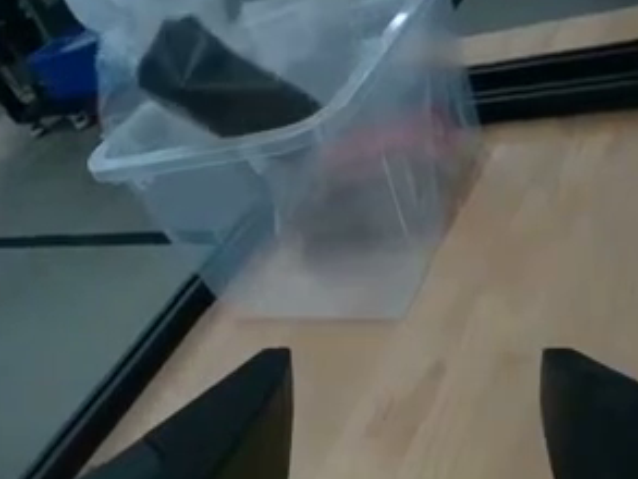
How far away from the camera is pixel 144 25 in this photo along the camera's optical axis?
0.388 meters

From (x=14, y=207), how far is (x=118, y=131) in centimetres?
315.7

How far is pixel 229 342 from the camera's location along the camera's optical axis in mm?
492

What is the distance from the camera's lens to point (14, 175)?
3.730 m

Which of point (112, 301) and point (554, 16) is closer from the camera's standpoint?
point (112, 301)

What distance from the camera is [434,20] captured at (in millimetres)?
472

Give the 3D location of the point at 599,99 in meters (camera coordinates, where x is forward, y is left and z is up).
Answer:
(0.521, -0.211, 0.105)

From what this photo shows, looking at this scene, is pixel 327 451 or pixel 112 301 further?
pixel 112 301

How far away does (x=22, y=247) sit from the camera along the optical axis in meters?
2.917

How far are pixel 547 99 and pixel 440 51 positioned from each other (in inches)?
4.39

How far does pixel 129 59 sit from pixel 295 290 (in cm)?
17.6

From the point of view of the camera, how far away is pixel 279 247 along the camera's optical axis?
0.439m

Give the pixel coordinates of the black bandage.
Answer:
(223,81)

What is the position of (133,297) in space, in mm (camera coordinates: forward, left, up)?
(2221, 574, -181)

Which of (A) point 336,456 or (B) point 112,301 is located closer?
(A) point 336,456

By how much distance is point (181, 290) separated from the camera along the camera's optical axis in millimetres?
539

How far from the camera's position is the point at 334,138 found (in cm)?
35.5

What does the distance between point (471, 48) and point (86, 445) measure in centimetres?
51.0
